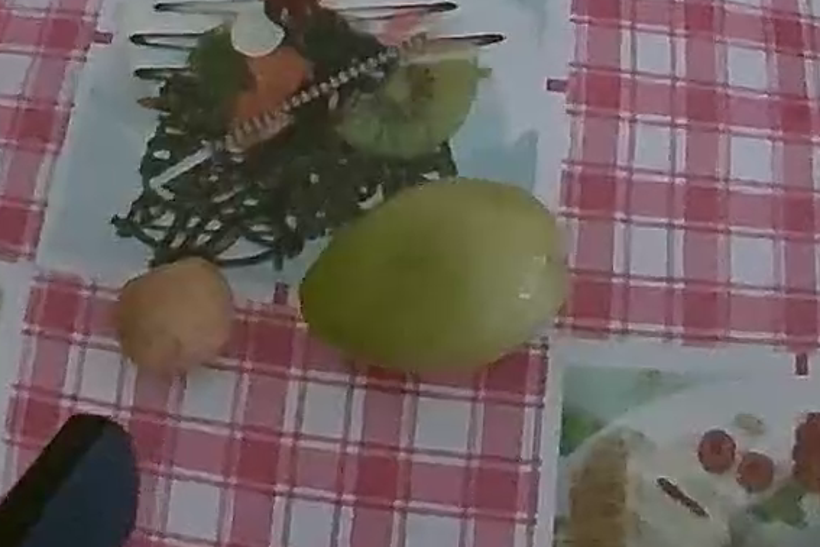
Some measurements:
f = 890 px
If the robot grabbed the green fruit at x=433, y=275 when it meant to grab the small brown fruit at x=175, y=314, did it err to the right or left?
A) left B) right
B
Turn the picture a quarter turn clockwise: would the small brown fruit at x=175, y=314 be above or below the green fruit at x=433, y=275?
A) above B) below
A
